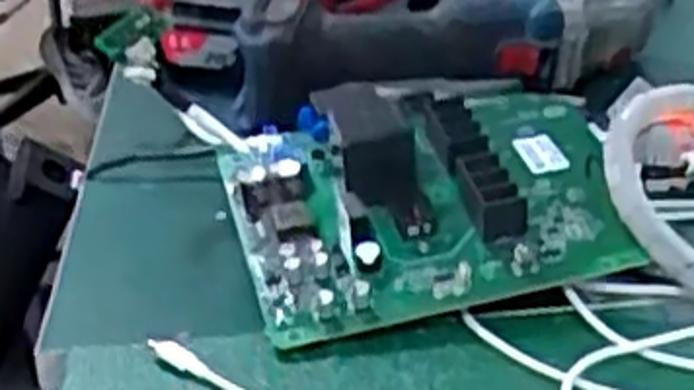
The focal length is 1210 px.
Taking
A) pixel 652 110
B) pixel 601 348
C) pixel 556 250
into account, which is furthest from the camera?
pixel 652 110

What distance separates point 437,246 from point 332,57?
233 millimetres

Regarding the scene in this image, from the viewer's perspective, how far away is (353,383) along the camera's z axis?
0.505 m

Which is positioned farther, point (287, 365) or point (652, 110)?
point (652, 110)

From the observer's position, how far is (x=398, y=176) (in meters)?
0.582

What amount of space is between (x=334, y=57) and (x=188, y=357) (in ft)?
0.972

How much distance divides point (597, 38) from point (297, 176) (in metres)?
0.351

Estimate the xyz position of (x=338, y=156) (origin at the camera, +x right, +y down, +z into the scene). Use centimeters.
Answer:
(-0.4, -1.9, 60.0)

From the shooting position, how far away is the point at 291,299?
54.0cm

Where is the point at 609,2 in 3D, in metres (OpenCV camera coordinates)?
(0.179, -0.131, 0.818)

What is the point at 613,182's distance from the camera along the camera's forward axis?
0.572m

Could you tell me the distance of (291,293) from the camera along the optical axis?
21.32 inches

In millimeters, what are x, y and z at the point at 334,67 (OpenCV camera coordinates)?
(-7, -78, 744)

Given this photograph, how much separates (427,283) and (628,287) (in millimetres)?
93

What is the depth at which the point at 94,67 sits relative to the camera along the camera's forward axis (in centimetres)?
257.4

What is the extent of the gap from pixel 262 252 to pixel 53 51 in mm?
2121

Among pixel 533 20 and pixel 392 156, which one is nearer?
pixel 392 156

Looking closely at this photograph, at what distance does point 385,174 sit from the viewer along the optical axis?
0.582 metres

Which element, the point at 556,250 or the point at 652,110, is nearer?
the point at 556,250

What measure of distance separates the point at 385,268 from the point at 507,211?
0.222ft

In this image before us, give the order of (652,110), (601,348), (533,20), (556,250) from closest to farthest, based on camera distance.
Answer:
(601,348) < (556,250) < (652,110) < (533,20)

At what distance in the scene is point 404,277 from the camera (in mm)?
548

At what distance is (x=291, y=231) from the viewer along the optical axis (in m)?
0.562
